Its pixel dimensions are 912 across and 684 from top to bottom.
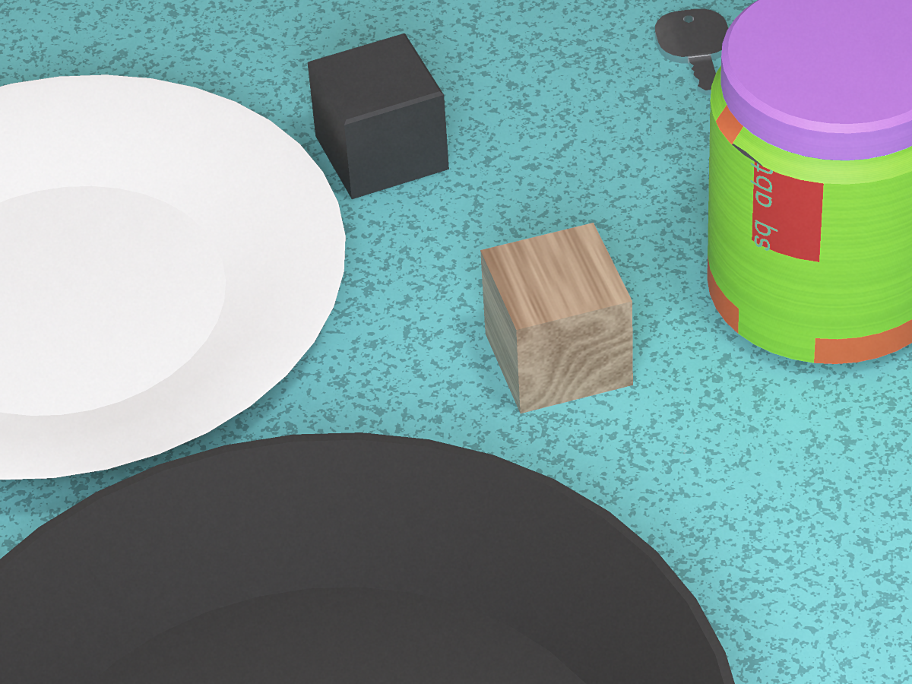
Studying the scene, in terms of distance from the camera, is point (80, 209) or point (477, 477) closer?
point (477, 477)

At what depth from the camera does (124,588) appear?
0.89m

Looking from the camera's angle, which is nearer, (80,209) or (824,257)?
(824,257)

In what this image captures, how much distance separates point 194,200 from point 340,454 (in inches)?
6.67

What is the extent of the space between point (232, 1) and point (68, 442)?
241mm

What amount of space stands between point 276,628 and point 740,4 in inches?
13.29

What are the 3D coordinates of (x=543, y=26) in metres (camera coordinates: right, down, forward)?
(0.033, -0.118, 1.096)

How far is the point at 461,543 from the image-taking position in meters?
0.89

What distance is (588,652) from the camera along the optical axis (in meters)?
0.87

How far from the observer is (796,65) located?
35.86 inches

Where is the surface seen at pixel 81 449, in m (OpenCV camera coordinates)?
(-0.119, 0.034, 0.935)

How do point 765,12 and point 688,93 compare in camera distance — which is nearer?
point 765,12

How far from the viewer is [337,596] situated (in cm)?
90.1

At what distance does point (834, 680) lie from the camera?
87.5cm

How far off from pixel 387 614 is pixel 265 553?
0.04 m

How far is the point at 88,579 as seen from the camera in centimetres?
88.0

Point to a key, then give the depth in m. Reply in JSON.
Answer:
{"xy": [692, 42], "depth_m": 1.080}

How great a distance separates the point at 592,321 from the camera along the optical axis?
0.94m
